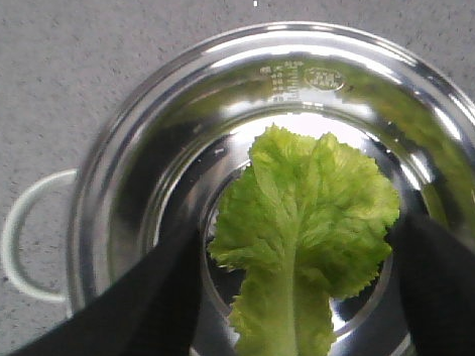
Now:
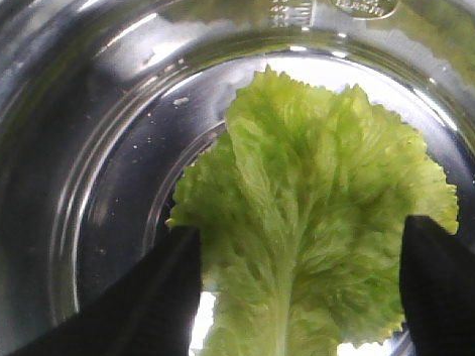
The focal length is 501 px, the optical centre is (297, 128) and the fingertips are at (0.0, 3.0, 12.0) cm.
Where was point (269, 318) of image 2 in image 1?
[281, 275]
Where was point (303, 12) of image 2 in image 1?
[293, 89]
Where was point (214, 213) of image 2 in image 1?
[243, 216]
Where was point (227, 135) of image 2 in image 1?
[250, 168]
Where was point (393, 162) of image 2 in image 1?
[357, 178]
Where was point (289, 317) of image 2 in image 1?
[294, 273]
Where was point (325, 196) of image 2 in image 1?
[314, 200]
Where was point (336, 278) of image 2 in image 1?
[324, 252]
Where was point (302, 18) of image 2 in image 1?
[292, 94]
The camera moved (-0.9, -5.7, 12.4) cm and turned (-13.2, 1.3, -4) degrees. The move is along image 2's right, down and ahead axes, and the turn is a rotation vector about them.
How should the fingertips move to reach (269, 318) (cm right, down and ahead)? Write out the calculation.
Same point in image 1: (281, 275)
Lens distortion: small
Without the rotation = (281, 275) rotated by (13.2, -1.3, 4) degrees = (265, 154)
Shift in y = 154 - 318 = -164 px
Pixels from centre = 154 - 128 = 26 px
Depth = (focal length · move down - pixels from centre · move ahead) / shift = (501 · (-5.7) - 26 · 12.4) / (-164) = (-2855.7 - 322.4) / (-164) = -3178.1 / (-164) = 19.4 cm
Right of the camera = (x - centre x) · depth / focal length = (269 - 297) · 19.4 / 501 = -1.1 cm
Down from the camera = (y - centre y) · depth / focal length = (318 - 128) · 19.4 / 501 = 7.4 cm
From the fingertips = (right, down, depth) - fingertips = (-1.1, 7.4, 19.4) - (0.0, 3.0, 12.0) = (-1.1, 4.4, 7.4) cm
Between the fingers? no
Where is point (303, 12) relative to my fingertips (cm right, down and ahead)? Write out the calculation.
Same point in image 1: (293, 89)
Lens distortion: small
Without the rotation = (293, 89) rotated by (13.2, -1.3, 4) degrees = (288, -32)
Shift in y = -32 - 12 = -44 px
Pixels from centre = -32 - 128 = -160 px
Depth = (focal length · move down - pixels from centre · move ahead) / shift = (501 · (-5.7) - (-160) · 12.4) / (-44) = (-2855.7 - (-1984)) / (-44) = -871.7 / (-44) = 19.8 cm
Right of the camera = (x - centre x) · depth / focal length = (303 - 297) · 19.8 / 501 = 0.2 cm
Down from the camera = (y - centre y) · depth / focal length = (12 - 128) · 19.8 / 501 = -4.6 cm
From the fingertips = (right, down, depth) - fingertips = (0.2, -4.6, 19.8) - (0.0, 3.0, 12.0) = (0.2, -7.6, 7.8) cm
Between the fingers? no
